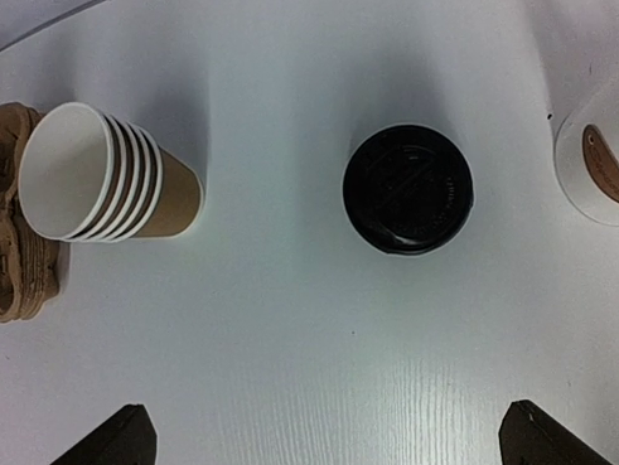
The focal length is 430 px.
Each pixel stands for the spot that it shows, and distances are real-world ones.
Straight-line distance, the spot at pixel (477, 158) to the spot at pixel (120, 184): 25.6 centimetres.
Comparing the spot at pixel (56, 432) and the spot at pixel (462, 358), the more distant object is the spot at pixel (56, 432).
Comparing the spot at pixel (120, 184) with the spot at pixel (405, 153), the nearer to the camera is the spot at pixel (120, 184).
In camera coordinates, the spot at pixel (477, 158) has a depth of 31.6 centimetres.
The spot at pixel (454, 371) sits 30.4 centimetres from the camera.
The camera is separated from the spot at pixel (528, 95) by 30.9 centimetres.
